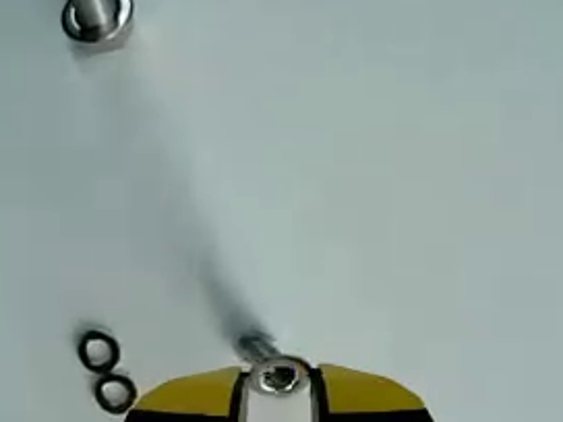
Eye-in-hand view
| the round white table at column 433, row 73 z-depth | 216 millimetres. |
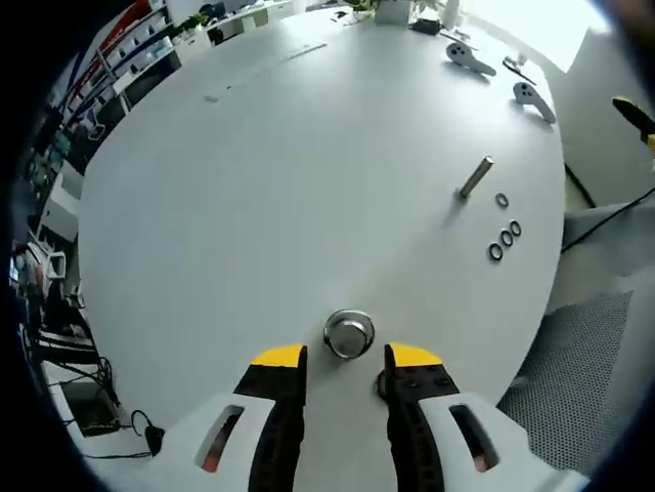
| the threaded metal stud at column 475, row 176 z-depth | 158 millimetres. |
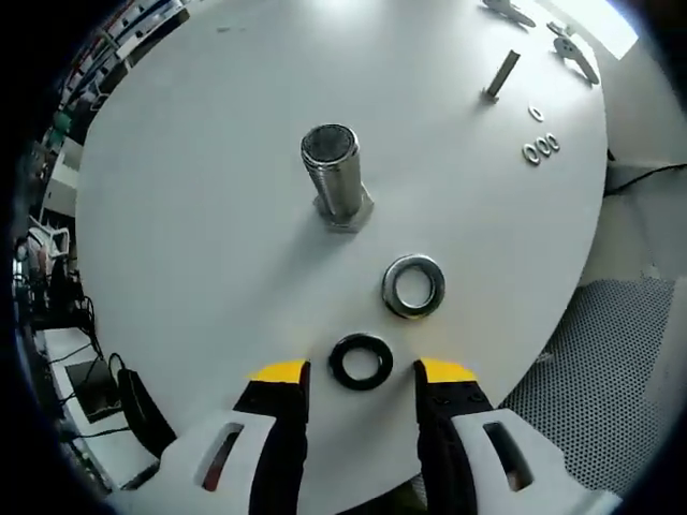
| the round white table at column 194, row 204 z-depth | 134 millimetres. |
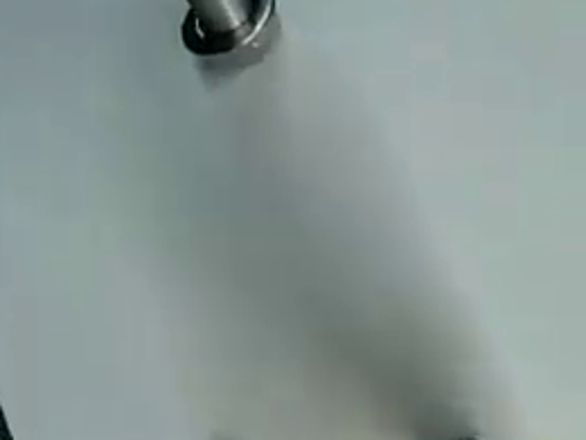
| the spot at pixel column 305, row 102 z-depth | 161 millimetres. |
